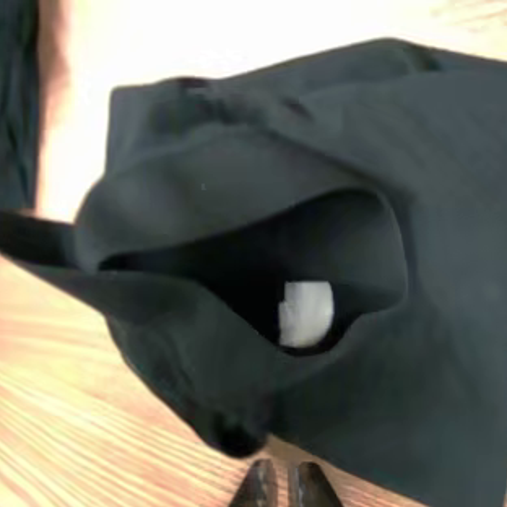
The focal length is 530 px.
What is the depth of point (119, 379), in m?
0.395
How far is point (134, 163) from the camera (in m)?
0.248
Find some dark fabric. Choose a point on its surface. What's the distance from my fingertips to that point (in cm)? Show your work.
Where the fingertips would meet: at (292, 484), depth ≈ 9.5 cm
Dark fabric: at (333, 168), depth ≈ 22.6 cm
Forward = object depth - fingertip depth = 22.6 - 9.5 = 13.1 cm
Right of the fingertips ≈ 1.7 cm
Down from the fingertips ≈ -8.7 cm
Total distance = √(forward² + right² + down²) = √(13.1² + 1.7² + (-8.7)²) = 15.8 cm
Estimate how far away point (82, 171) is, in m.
0.424
